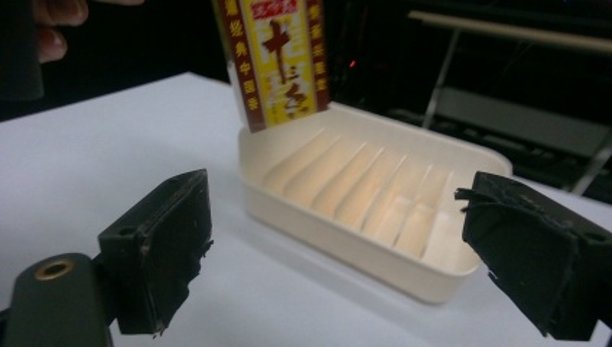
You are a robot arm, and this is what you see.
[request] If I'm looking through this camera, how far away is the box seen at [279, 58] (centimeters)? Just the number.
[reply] 19.1
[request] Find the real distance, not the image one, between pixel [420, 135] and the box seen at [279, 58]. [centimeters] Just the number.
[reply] 20.2
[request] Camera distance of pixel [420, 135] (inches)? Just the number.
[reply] 13.2
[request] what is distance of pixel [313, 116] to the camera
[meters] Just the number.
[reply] 0.383
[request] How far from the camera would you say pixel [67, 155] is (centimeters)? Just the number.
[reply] 39.4
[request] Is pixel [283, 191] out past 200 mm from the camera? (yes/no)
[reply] Yes
